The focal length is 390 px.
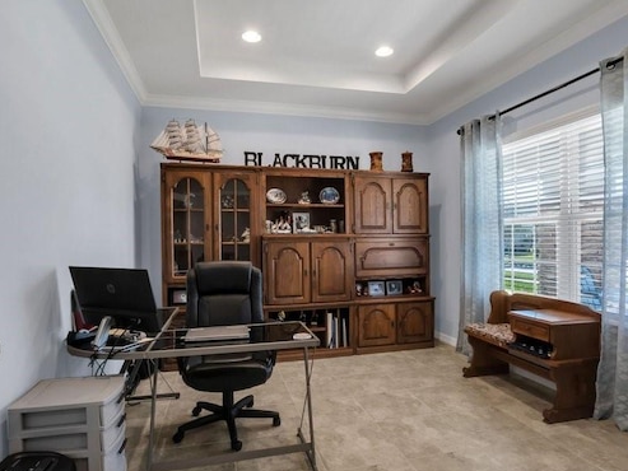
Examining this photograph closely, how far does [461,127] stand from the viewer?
3987mm

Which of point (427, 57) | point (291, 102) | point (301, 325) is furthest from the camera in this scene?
point (291, 102)

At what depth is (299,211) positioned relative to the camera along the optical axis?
4.38m

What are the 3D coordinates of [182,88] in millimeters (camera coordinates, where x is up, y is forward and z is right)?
(1470, 3913, -1309)

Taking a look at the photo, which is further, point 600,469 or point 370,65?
point 370,65

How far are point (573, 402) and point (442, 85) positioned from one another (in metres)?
3.01

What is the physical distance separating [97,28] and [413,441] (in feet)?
11.0

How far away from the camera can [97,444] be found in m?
1.44

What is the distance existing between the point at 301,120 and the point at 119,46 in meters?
2.01

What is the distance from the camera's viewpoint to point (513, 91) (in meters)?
3.50

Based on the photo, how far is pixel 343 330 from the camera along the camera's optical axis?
13.6 ft

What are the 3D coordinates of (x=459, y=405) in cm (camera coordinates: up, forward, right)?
(-125, 279, 107)

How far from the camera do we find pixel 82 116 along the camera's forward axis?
2.36 m

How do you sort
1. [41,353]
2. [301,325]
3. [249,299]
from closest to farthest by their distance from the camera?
[41,353]
[301,325]
[249,299]

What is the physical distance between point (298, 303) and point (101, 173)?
2165 millimetres

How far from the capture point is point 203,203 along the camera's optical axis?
387 cm

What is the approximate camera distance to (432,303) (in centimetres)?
434

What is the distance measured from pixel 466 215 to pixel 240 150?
8.28ft

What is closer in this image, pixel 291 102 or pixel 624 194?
pixel 624 194

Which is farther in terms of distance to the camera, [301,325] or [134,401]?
[134,401]

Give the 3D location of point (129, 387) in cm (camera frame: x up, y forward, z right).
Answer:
(-113, 288, -137)

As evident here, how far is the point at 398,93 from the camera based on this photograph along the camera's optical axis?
412 centimetres

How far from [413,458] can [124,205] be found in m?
2.95
